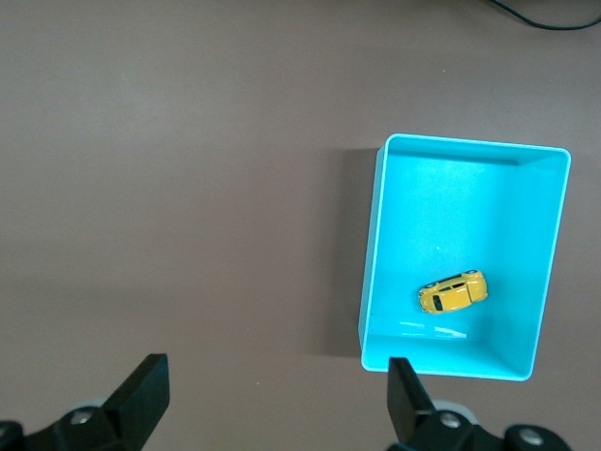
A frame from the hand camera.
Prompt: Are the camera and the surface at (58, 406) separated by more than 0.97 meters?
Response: no

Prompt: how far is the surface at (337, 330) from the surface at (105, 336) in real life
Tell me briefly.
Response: Estimated: 0.382 meters.

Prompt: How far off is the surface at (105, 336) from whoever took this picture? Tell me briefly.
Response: Looks like 0.617 meters.

